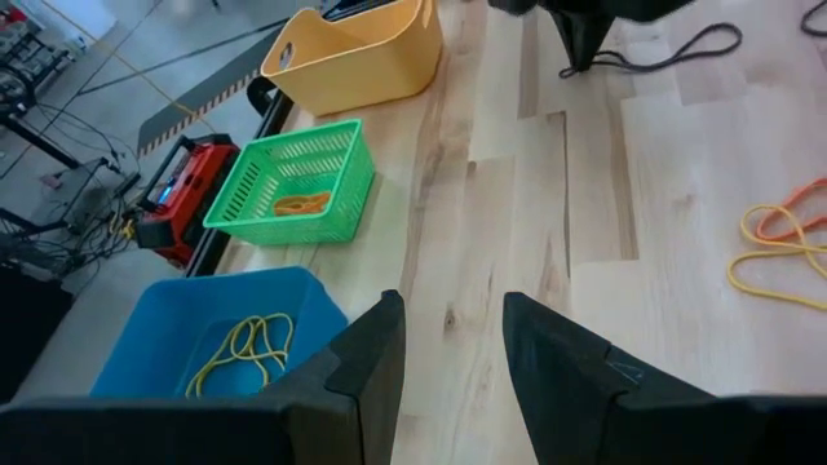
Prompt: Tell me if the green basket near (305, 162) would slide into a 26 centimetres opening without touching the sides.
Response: yes

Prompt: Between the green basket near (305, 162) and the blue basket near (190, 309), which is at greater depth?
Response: the green basket

